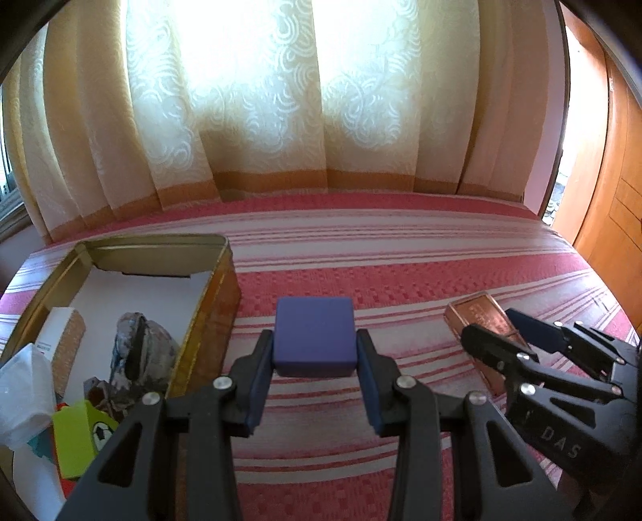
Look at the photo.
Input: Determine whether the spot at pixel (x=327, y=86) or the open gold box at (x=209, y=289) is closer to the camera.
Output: The open gold box at (x=209, y=289)
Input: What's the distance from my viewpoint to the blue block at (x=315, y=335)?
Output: 109mm
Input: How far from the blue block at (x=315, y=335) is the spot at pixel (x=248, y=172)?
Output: 284mm
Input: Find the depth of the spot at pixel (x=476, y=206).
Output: 365mm
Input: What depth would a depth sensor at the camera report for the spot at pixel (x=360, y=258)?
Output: 237mm
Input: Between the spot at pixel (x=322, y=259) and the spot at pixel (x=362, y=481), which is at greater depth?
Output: The spot at pixel (x=322, y=259)
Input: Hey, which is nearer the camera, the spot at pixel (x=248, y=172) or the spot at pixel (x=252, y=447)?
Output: The spot at pixel (x=252, y=447)
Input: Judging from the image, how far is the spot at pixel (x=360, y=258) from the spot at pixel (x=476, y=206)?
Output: 303mm
